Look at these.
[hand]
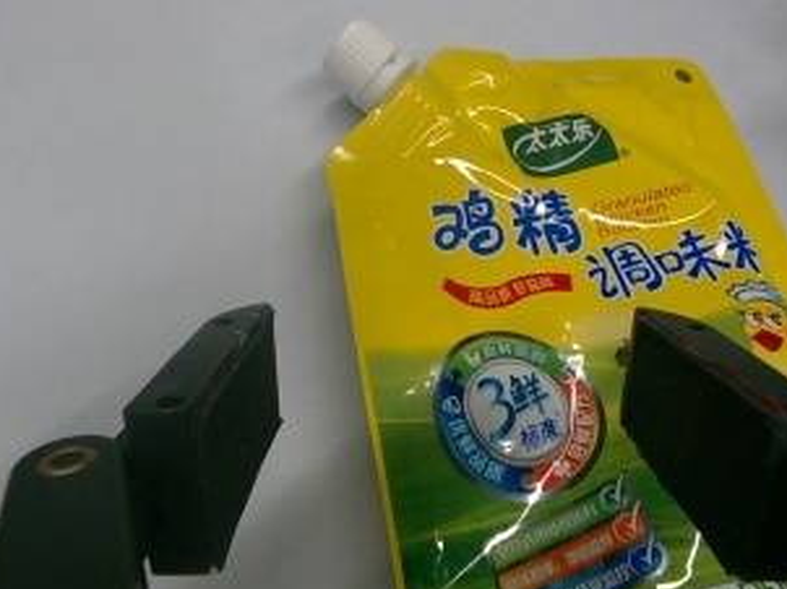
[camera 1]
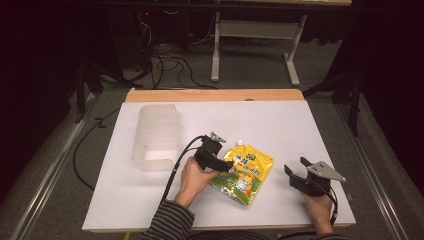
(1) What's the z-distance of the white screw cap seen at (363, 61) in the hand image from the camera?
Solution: I'd say 164 millimeters.
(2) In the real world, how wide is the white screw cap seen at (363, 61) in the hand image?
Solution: 22 millimeters or so.
